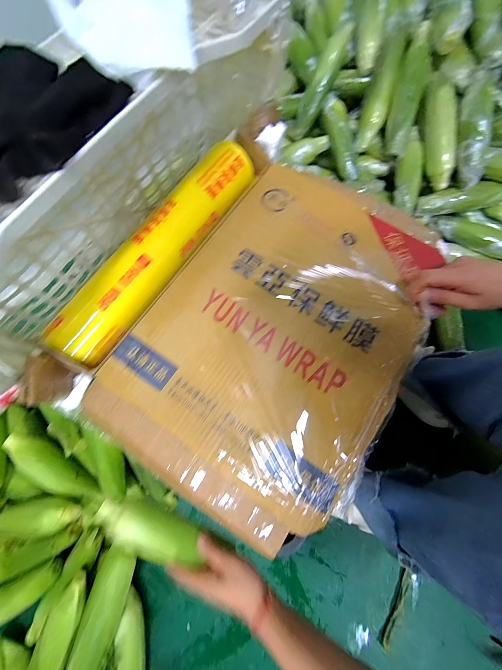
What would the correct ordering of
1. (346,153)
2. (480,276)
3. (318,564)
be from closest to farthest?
(480,276)
(318,564)
(346,153)

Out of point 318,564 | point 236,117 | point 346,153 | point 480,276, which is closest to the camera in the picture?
point 480,276

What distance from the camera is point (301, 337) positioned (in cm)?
32.4

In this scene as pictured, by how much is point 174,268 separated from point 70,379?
20.9cm

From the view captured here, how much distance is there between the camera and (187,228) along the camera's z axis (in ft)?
1.260

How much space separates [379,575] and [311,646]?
292 mm

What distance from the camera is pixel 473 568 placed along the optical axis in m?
0.195

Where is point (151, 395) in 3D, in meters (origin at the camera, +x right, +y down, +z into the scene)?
(-0.121, 0.074, 0.296)

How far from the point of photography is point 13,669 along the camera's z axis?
1.341 ft

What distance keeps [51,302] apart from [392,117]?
804mm

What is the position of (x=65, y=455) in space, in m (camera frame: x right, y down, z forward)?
(-0.361, 0.234, 0.474)

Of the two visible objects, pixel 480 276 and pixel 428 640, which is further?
pixel 428 640

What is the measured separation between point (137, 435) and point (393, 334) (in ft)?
1.144

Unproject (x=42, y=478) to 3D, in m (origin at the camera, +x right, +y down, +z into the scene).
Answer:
(-0.383, 0.262, 0.446)

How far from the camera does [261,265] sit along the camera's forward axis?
0.349 m

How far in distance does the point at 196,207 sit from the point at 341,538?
698mm

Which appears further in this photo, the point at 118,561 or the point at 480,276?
the point at 118,561

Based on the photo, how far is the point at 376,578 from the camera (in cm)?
48.2

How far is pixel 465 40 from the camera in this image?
515 mm

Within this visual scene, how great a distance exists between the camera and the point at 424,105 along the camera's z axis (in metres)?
0.558

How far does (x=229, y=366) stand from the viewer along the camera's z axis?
31.1cm

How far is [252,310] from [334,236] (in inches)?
6.76

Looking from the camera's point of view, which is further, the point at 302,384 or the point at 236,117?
the point at 236,117
